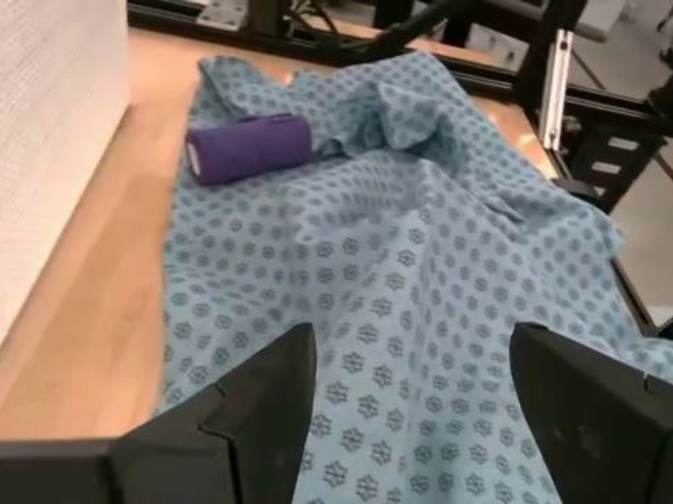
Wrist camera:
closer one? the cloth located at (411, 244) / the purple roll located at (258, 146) the cloth
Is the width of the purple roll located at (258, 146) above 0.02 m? yep
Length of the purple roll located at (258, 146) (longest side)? 0.104 m
